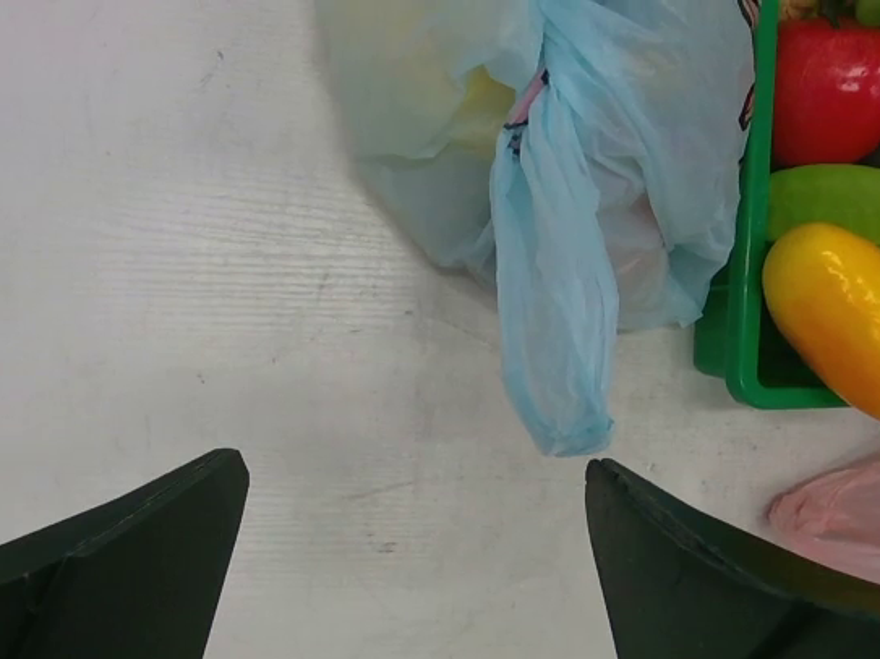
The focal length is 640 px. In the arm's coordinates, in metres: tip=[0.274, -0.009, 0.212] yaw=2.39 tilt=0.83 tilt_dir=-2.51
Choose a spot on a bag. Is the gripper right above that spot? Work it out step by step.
Bag: pixel (551, 144)
Spot straight below the gripper: (356, 401)
Error right in the image ≈ 0.057 m
Error up in the image ≈ 0.099 m
Image right, in the arm's axes = (cos(yaw), sin(yaw)) = (cos(2.39), sin(2.39)) = (-0.731, 0.683)
Image up, in the arm's axes = (-sin(yaw), cos(yaw)) = (-0.683, -0.731)
Move = error right × image right + error up × image up = 0.057 × (-0.731, 0.683) + 0.099 × (-0.683, -0.731) = (-0.109, -0.033) m
Goal = tip + move = (0.274, -0.009) + (-0.109, -0.033) = (0.165, -0.042) m
Distance to move = √((-0.109)² + (-0.033)²) = 0.114 m
Lined up (within 0.02 m)? 0.114 ≥ 0.02, so no
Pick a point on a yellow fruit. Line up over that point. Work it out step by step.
Yellow fruit: pixel (861, 319)
Spot straight below the gripper: (356, 401)
Error right in the image ≈ 0.214 m
Error up in the image ≈ 0.042 m
Image right, in the arm's axes = (cos(yaw), sin(yaw)) = (cos(2.39), sin(2.39)) = (-0.731, 0.683)
Image up, in the arm's axes = (-sin(yaw), cos(yaw)) = (-0.683, -0.731)
Move = error right × image right + error up × image up = 0.214 × (-0.731, 0.683) + 0.042 × (-0.683, -0.731) = (-0.185, 0.115) m
Goal = tip + move = (0.274, -0.009) + (-0.185, 0.115) = (0.089, 0.106) m
Distance to move = √((-0.185)² + 0.115²) = 0.218 m
Already lined up (within 0.02 m)? 0.218 ≥ 0.02, so no
